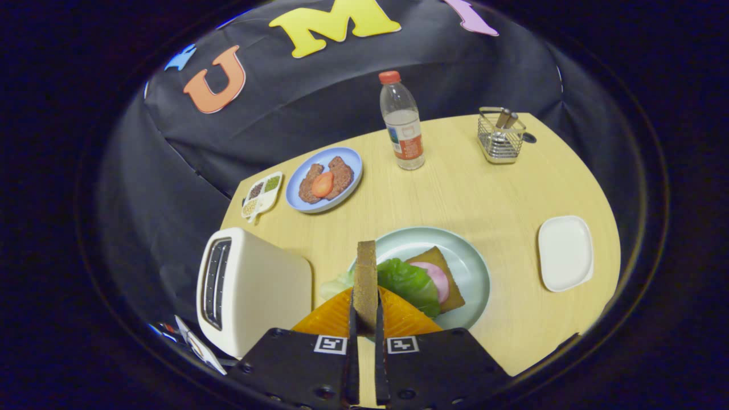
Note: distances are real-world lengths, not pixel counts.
From the spot at <412, 222> to the spot at <389, 141> it is 29.0 centimetres.
The spot at <291, 311> lies at a distance from the spot at <344, 304> of about 16.5 centimetres.
Looking through the camera, the spot at <344, 304> is about 10.7 centimetres away.
From the lens, the spot at <389, 141> is about 47.4 centimetres away.
The spot at <412, 222> lies at roughly 31.5 centimetres from the camera.
Along the optical axis, the spot at <416, 94> is offset behind the spot at <231, 247> by 33.9 centimetres.
The range from the camera to the spot at <291, 311> is 20.4 centimetres.
The spot at <520, 243> and the spot at <231, 247> sit about 41.2 centimetres from each other.
